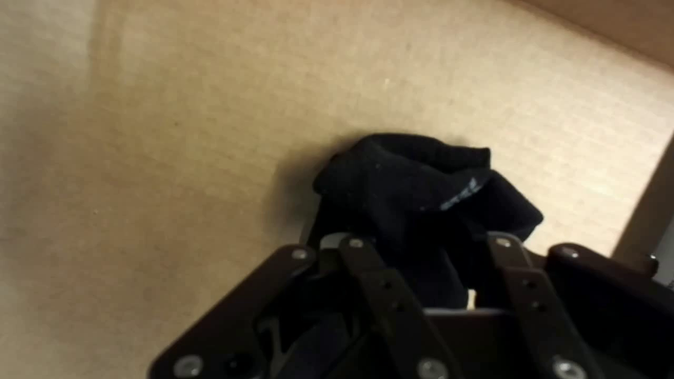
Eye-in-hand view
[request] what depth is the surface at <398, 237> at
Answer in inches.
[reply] 5.7 in.
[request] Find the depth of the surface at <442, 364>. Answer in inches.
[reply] 2.8 in.
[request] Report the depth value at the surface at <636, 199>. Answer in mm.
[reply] 182 mm.
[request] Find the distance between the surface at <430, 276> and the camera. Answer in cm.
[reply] 15.2 cm.
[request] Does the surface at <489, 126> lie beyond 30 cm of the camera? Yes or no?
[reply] No.
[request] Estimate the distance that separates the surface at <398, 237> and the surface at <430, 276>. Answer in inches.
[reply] 0.9 in.
